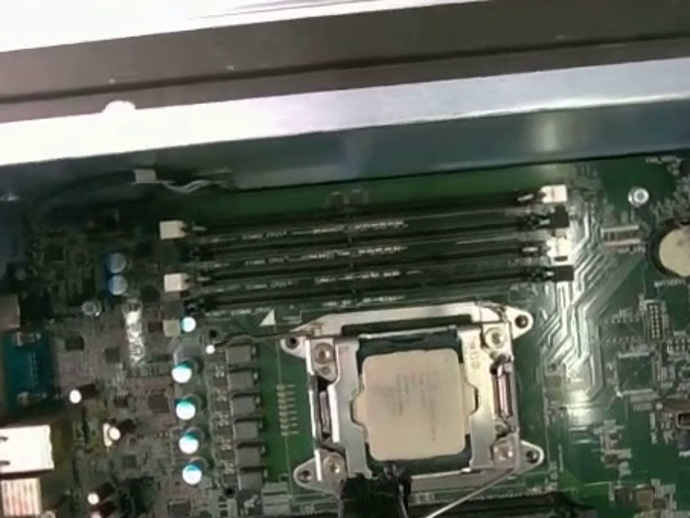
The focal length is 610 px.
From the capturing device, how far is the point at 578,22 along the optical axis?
9.7 cm

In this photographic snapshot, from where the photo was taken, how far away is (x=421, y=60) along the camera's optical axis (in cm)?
9.8

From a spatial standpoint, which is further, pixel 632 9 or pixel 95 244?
pixel 95 244

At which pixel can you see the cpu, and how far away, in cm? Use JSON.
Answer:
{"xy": [412, 407], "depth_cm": 24.2}

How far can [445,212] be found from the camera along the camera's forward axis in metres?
0.248

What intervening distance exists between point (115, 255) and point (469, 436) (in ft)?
0.528

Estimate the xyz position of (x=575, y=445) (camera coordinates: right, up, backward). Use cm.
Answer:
(9.6, -7.8, -25.1)

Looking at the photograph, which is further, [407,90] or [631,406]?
[631,406]

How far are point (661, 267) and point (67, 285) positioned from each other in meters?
0.245

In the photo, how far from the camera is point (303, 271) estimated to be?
248 mm

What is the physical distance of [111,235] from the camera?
0.819ft

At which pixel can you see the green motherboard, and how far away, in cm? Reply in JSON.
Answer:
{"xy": [640, 383], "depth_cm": 25.1}

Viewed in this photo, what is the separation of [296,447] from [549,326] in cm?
11.6

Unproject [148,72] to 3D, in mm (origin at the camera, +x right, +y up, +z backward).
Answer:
(-32, 30, -98)

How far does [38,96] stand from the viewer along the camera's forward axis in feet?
0.323

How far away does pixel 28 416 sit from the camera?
230mm

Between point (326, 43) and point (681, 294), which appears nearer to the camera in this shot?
point (326, 43)

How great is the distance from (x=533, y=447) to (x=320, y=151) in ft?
0.498

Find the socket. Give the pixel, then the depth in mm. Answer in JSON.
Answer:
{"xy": [323, 404], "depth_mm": 245}

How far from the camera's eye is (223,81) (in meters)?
0.099
